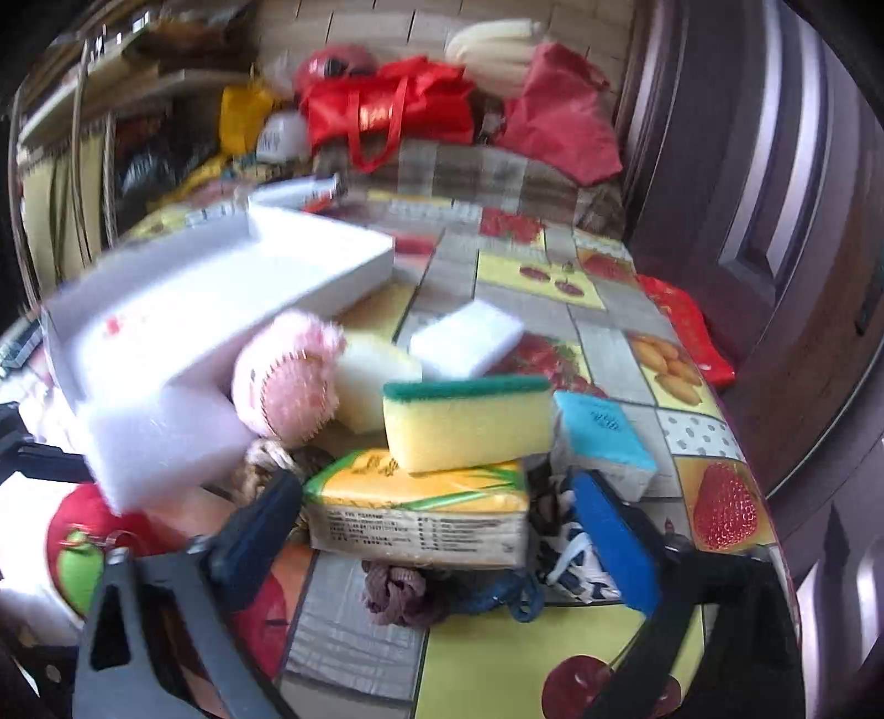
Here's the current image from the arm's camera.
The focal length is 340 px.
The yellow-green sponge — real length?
5.6 cm
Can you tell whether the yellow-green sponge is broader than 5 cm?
No
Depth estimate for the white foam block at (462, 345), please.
22.9 cm
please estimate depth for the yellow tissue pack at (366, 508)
9.7 cm
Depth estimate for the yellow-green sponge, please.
10.7 cm
